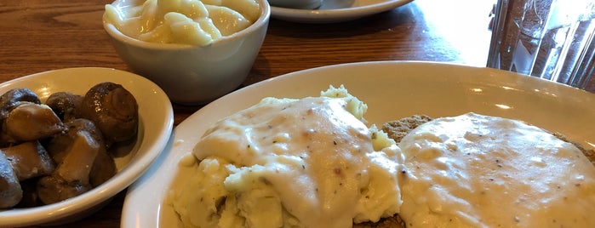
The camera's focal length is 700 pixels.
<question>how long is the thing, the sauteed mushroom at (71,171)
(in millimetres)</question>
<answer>I'd put the sauteed mushroom at (71,171) at 36 millimeters.</answer>
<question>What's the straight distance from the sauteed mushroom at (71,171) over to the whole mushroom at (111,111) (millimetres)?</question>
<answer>About 41 millimeters, straight-line.</answer>
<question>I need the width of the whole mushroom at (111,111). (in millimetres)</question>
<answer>My estimate is 32 millimeters.</answer>
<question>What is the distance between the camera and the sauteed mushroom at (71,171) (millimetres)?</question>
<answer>315 millimeters from the camera.</answer>
